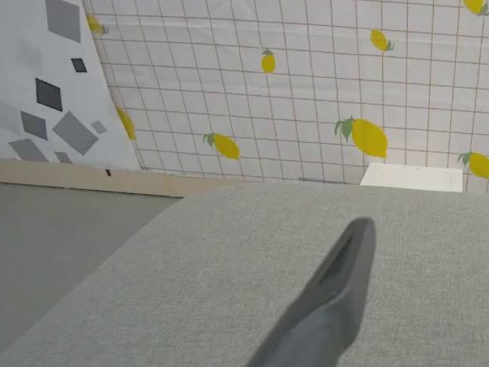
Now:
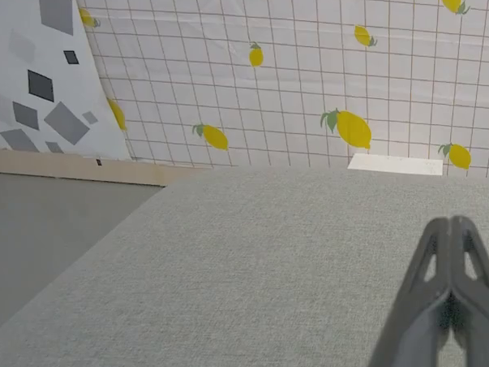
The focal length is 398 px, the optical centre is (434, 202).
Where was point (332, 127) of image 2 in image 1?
[347, 135]
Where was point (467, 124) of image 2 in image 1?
[488, 132]
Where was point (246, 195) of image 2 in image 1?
[255, 218]
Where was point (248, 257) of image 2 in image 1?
[257, 297]
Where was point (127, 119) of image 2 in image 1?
[137, 129]
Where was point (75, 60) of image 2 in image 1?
[82, 68]
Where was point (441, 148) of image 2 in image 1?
[461, 156]
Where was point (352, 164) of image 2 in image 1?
[368, 175]
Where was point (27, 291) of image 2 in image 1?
[31, 309]
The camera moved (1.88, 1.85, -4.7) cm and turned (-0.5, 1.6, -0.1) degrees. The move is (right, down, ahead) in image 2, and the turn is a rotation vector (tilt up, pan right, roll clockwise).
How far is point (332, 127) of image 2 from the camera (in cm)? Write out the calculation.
Same point in image 1: (347, 135)
Lens distortion: small
With the camera's turn undone = (347, 135) rotated by (0.5, -1.6, 0.1) degrees = (335, 131)
Parallax in y = 131 − 127 = 4 px, too small to triangulate
Estimated depth ≈ 94.0 cm
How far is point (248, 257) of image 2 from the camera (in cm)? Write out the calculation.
Same point in image 1: (257, 297)
Lens distortion: small
With the camera's turn undone = (257, 297) rotated by (0.5, -1.6, 0.1) degrees = (244, 294)
Parallax in y = 294 − 257 = 37 px
Pixels from centre = 294 − 202 = 92 px
Depth = (focal length × move down − pixels from centre × move ahead) ÷ parallax = (398 × 1.85 − 92 × (-4.7)) ÷ 37 = (736.3 − (-432.4)) ÷ 37 = 1168.7 ÷ 37 = 31.6 cm
